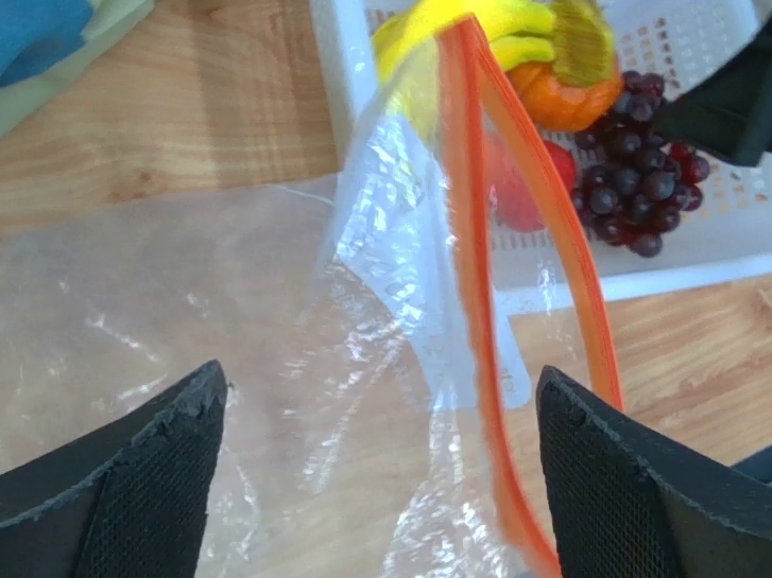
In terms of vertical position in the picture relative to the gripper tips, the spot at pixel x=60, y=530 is further down.
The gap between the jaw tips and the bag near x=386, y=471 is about 27.1 cm.
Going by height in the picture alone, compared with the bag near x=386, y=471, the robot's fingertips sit higher.
